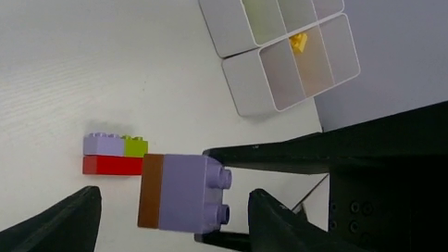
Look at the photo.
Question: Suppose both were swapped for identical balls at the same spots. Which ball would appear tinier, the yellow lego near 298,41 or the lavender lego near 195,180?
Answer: the yellow lego

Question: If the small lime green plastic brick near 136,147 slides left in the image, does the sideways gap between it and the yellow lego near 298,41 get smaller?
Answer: no

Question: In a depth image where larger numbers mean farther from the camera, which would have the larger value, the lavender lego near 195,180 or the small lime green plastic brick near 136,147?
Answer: the small lime green plastic brick

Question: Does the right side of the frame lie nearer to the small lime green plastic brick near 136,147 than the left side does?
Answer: no

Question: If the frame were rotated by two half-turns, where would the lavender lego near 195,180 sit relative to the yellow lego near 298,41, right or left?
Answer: left

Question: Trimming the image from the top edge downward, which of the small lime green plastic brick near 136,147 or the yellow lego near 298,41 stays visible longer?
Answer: the small lime green plastic brick

